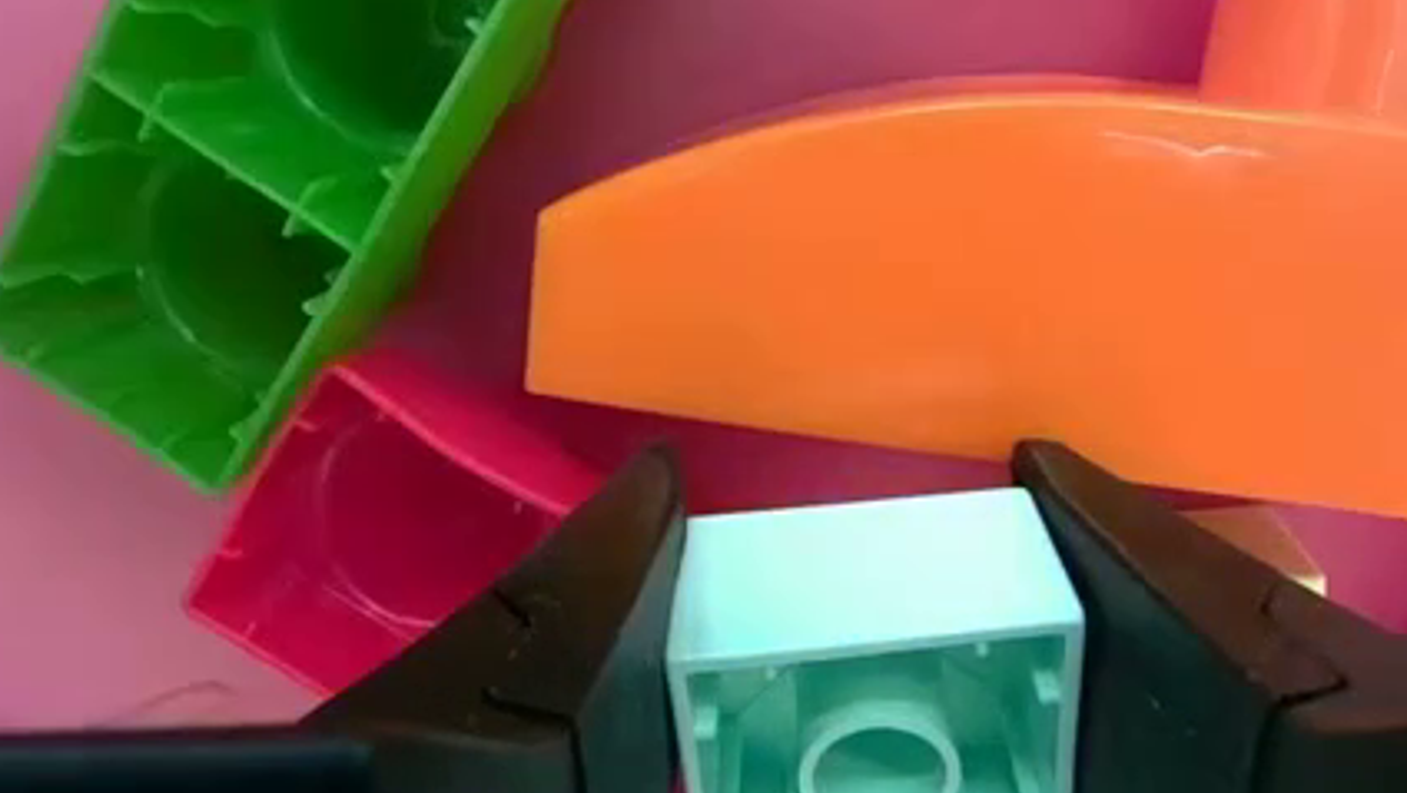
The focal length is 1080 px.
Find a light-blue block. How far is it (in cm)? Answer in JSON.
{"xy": [881, 615], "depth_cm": 8.3}
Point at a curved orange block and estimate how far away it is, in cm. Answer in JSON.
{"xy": [1189, 283], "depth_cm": 10.3}
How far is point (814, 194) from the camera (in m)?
0.105
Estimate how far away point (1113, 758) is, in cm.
7.9
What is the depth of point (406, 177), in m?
0.101
